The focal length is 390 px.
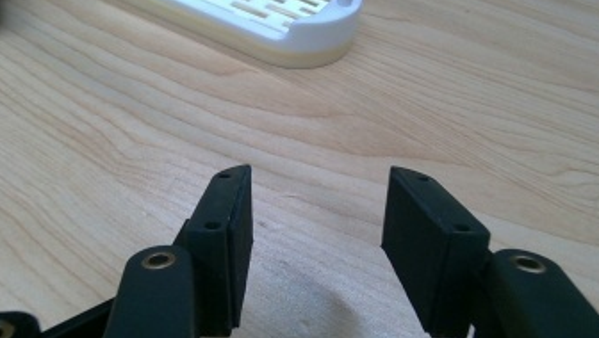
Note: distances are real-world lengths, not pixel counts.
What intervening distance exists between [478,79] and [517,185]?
0.230 ft

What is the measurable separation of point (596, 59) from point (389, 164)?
0.538 ft

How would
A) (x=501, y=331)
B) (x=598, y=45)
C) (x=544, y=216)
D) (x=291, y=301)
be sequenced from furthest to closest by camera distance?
(x=598, y=45), (x=544, y=216), (x=291, y=301), (x=501, y=331)

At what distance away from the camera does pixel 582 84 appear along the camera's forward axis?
214 millimetres

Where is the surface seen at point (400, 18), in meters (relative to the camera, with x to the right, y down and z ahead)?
(0.060, -0.090, 0.237)

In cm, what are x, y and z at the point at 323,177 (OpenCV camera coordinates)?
(0.9, 0.3, 15.5)

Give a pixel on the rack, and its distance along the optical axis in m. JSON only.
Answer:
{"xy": [268, 13], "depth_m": 0.203}

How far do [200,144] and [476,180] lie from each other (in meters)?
0.115

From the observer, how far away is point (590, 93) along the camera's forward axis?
0.210 meters

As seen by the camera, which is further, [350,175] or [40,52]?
[40,52]

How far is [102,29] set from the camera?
20.1 centimetres

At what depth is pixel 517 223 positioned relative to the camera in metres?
0.150

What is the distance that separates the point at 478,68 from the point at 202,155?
15.5 cm

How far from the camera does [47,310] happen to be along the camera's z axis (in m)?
0.112

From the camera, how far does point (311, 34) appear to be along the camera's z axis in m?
0.182

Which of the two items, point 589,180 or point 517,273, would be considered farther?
point 589,180

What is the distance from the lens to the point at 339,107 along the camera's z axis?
0.181 m

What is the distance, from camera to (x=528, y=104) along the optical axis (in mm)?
198
